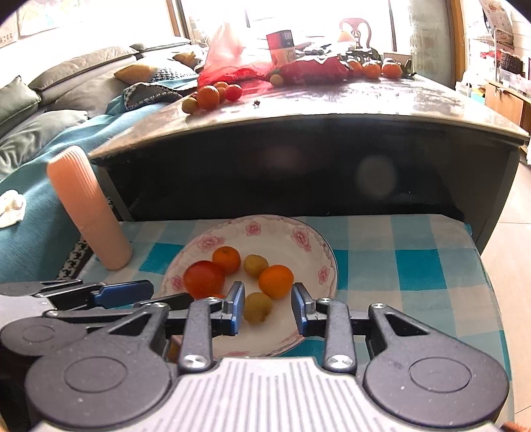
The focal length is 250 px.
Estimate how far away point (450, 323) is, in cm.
18.0
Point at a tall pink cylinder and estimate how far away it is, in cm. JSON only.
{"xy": [70, 174], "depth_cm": 22.6}
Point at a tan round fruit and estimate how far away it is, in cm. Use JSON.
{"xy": [255, 264], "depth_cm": 25.8}
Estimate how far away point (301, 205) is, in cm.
32.1
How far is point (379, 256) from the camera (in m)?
0.262
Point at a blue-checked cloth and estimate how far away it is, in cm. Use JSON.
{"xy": [419, 264], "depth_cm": 23.9}
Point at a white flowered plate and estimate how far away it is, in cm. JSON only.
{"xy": [284, 240], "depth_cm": 29.0}
